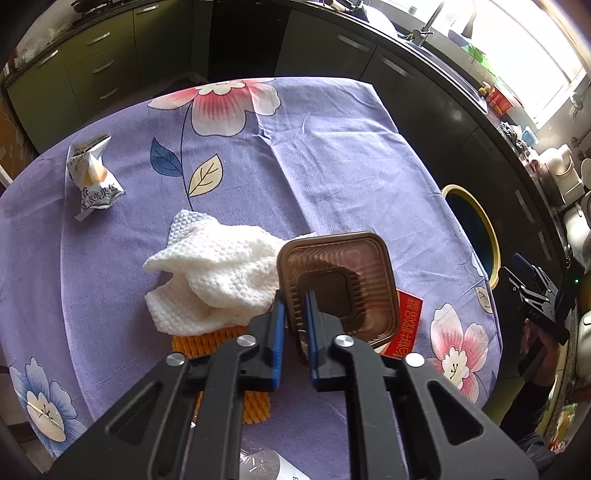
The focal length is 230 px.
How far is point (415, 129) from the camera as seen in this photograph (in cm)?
61.5

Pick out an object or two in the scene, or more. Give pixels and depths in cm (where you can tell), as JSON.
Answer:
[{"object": "snack wrapper", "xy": [94, 174]}, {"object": "purple floral cloth", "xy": [314, 155], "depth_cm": 23.9}, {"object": "orange foam net", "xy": [211, 342]}, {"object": "brown plastic tray", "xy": [338, 284], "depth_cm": 14.1}, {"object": "crumpled white paper towel", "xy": [218, 273], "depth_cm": 12.8}, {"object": "red-and-white carton", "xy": [401, 329]}]

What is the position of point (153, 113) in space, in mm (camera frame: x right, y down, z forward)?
(-156, -143, 188)

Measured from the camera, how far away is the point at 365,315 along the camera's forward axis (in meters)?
0.131

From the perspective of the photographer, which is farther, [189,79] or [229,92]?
[189,79]

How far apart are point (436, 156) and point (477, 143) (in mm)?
166

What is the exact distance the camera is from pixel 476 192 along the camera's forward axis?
0.569 m

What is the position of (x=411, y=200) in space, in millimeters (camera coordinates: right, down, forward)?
(148, -52, 255)

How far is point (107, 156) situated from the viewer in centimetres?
16.8

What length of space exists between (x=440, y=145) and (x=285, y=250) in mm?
743

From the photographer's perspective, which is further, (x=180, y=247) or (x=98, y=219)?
(x=98, y=219)

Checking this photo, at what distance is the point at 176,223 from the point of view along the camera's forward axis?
17.4 centimetres

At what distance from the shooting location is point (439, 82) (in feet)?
1.445

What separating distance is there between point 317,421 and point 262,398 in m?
0.055

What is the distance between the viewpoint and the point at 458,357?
190mm

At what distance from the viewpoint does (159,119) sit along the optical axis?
0.191m

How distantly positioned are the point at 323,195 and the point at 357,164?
0.072 metres

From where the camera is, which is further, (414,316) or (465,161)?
(465,161)
